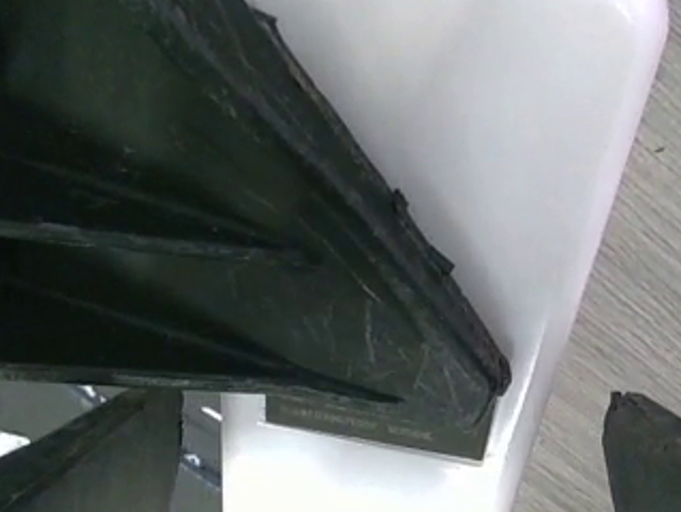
Is the surface at (88, 337) in excess of 0.06 m from the lens? Yep
How far into the scene is the surface at (405, 294), counting from the camera? 0.109 m
Tell me how far into the scene the surface at (487, 208) sits, measured from the camera. 0.109 m
How far is the surface at (459, 133) from where the picture was taken? 0.104 m
What depth would a depth sensor at the camera report for the surface at (258, 489)? 0.151 m
I'd like the distance from the camera to the surface at (431, 234). 0.113 m
